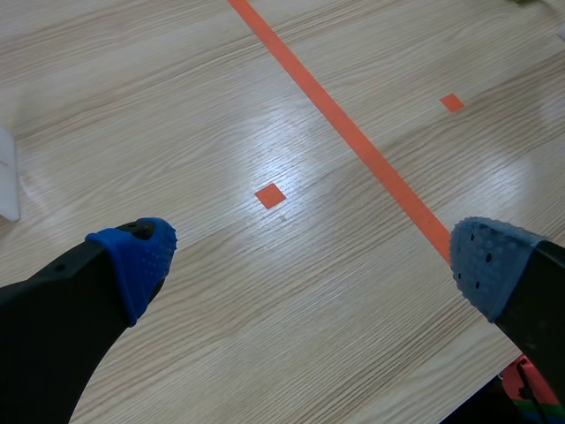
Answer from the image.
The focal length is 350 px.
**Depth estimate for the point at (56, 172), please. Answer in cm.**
about 30.1 cm

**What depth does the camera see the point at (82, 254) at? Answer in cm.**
about 7.9 cm

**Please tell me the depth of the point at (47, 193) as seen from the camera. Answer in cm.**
about 29.3 cm

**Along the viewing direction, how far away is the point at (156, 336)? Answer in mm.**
about 250 mm

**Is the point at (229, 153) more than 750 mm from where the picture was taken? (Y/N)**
N

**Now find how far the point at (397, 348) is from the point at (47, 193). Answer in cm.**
about 31.0 cm

